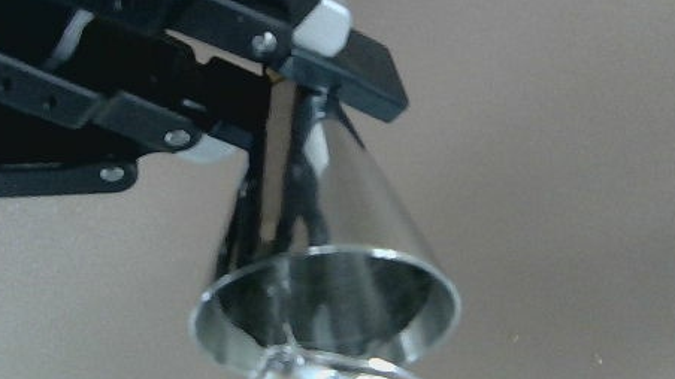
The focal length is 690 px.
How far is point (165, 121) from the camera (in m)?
0.138
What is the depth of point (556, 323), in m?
0.408
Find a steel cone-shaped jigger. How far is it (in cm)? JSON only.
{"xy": [324, 267], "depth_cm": 12.6}
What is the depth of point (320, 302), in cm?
12.6
